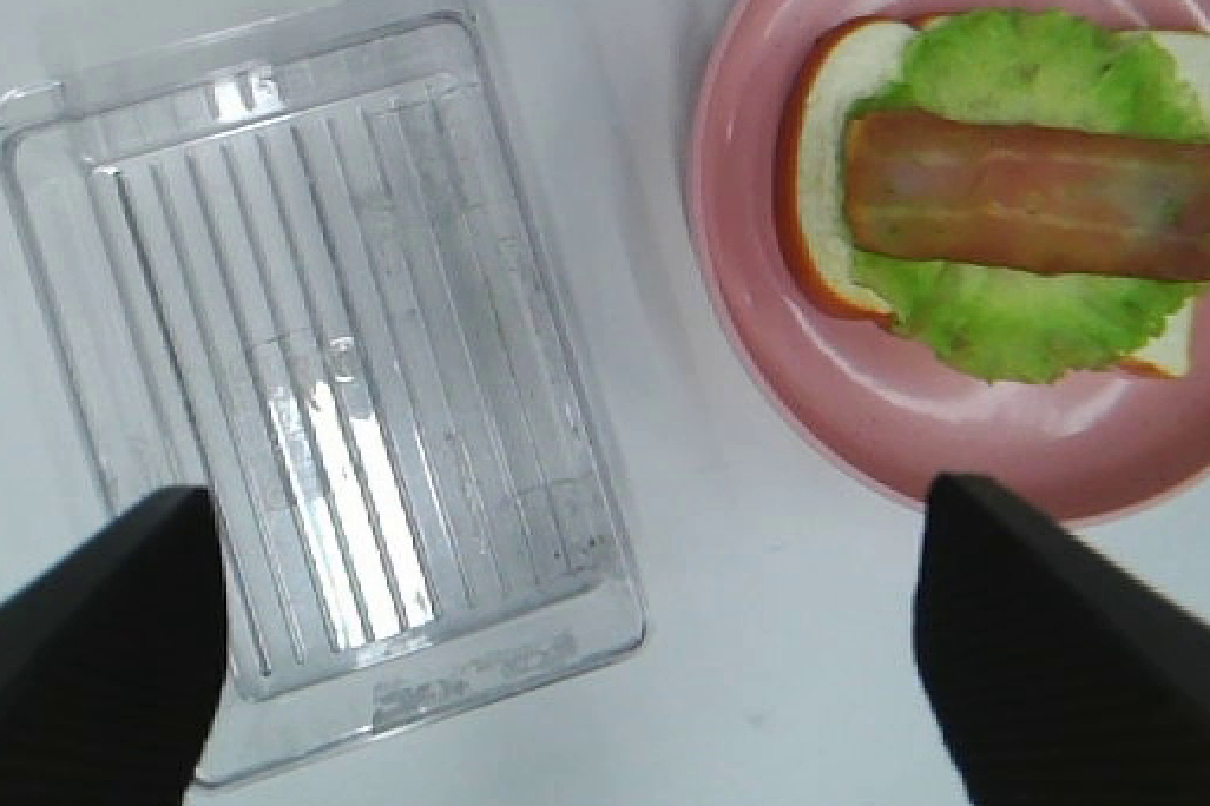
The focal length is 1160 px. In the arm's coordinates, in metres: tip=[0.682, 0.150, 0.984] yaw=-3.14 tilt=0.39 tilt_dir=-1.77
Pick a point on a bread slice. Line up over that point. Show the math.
Bread slice: pixel (852, 62)
Going straight down, the gripper lands at: (486, 371)
Error right in the image ≈ 0.109 m
Error up in the image ≈ 0.098 m
Image right, in the arm's axes = (cos(yaw), sin(yaw)) = (cos(-3.14), sin(-3.14)) = (-1.000, -0.002)
Image up, in the arm's axes = (-sin(yaw), cos(yaw)) = (0.002, -1.000)
Move = error right × image right + error up × image up = 0.109 × (-1.000, -0.002) + 0.098 × (0.002, -1.000) = (-0.109, -0.098) m
Target = tip + move = (0.682, 0.150) + (-0.109, -0.098) = (0.573, 0.052) m
Length of the move = √((-0.109)² + (-0.098)²) = 0.147 m
Lined up already (within 0.02 m)? 0.147 ≥ 0.02, so no
